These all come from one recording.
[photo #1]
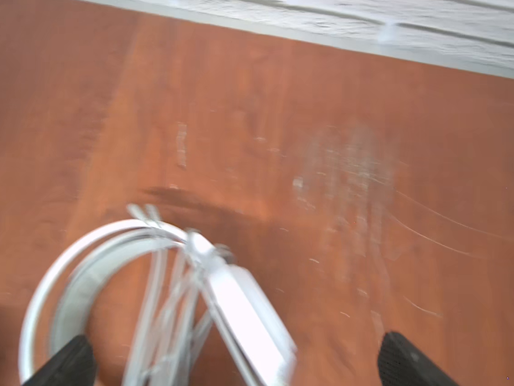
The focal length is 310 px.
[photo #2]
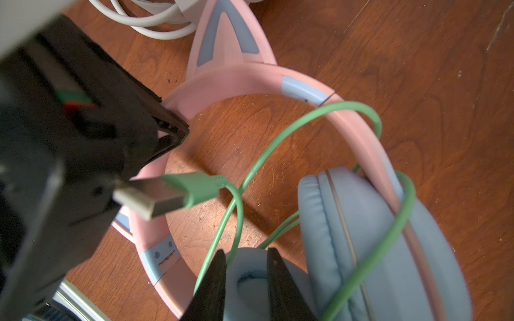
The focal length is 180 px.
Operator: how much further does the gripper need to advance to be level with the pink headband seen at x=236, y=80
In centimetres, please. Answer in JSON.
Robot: {"value_cm": 4.3}
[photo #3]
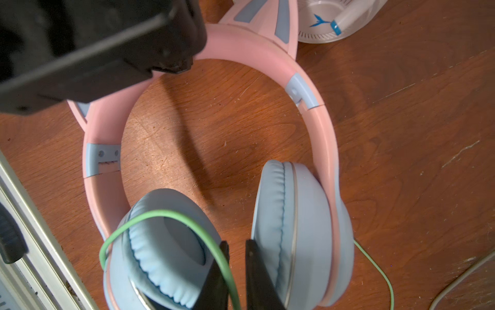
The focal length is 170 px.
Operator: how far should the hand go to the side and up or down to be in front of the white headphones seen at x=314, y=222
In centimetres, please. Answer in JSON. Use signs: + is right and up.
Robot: {"right_cm": 4.4, "up_cm": 1.2}
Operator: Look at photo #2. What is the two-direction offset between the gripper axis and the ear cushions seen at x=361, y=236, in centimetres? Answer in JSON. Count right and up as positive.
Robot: {"right_cm": 4.8, "up_cm": 2.8}
